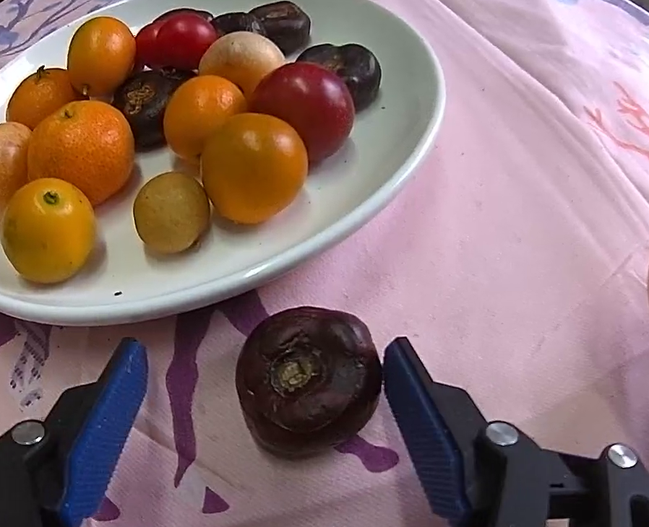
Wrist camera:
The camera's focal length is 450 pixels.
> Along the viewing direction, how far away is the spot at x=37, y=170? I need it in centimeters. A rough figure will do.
14 centimeters
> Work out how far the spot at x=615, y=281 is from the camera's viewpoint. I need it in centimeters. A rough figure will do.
15 centimeters
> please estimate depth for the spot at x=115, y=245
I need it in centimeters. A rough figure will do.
16 centimeters
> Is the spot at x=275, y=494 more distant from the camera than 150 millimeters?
No
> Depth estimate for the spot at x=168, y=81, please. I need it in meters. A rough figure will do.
0.19 meters
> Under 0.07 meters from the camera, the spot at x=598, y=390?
No
